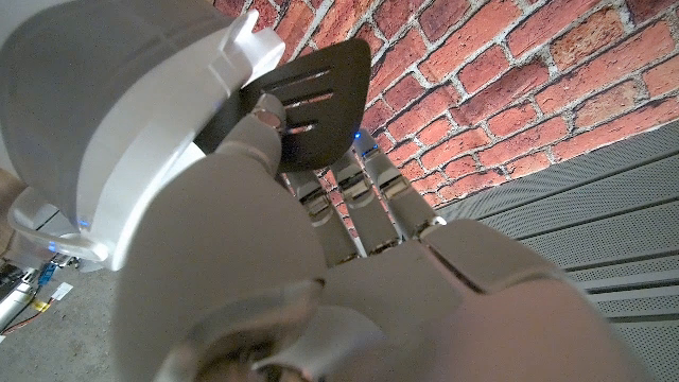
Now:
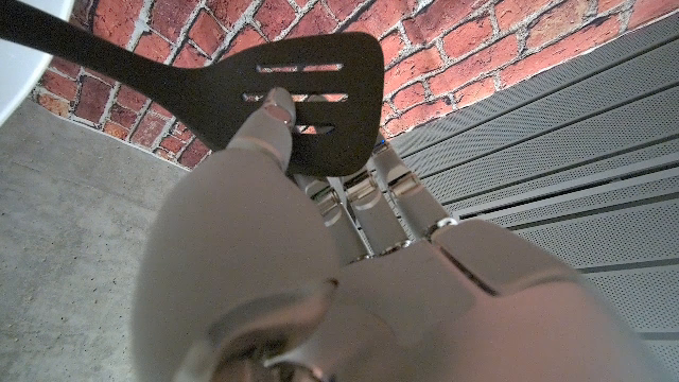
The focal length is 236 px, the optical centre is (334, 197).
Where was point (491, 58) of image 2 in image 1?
[540, 136]
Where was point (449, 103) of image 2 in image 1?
[501, 174]
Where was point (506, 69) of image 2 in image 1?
[558, 145]
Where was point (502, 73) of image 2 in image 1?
[554, 148]
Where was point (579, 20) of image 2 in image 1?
[631, 103]
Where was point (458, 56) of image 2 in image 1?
[505, 135]
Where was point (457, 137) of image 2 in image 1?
[529, 207]
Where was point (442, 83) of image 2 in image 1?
[492, 156]
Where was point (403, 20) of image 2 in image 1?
[450, 109]
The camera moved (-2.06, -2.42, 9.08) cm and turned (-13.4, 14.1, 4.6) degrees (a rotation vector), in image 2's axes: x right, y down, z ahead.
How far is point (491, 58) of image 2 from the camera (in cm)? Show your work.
Match in image 1: (540, 136)
Lens distortion: small, but non-square pixels can throw off triangulation
Depth by eye ≈ 52.0 cm
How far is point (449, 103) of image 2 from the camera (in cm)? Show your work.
Match in image 1: (501, 174)
Lens distortion: small, but non-square pixels can throw off triangulation
Depth by eye ≈ 62.9 cm
